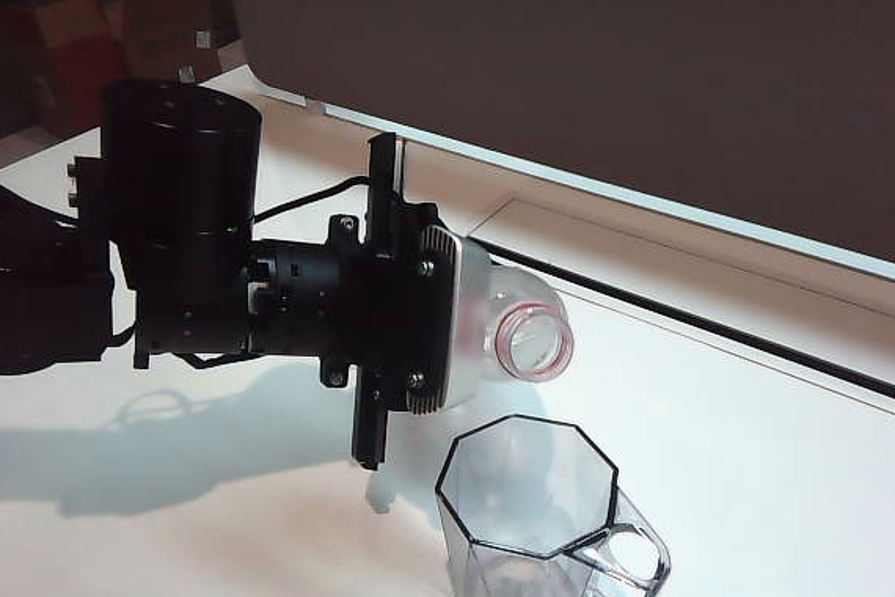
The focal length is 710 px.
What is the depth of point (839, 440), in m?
0.466
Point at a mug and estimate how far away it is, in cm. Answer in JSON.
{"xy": [559, 566], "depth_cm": 29.5}
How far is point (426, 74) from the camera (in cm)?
73.7
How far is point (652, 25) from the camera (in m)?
0.568
